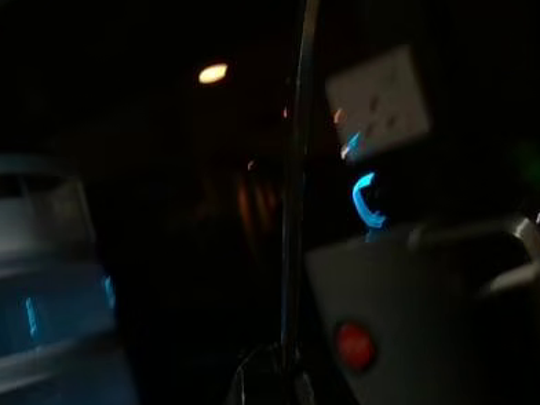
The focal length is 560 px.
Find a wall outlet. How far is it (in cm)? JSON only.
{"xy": [379, 99], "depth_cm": 50.3}
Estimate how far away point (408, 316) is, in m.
0.39
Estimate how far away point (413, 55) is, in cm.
48.6
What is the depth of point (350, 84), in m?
0.51
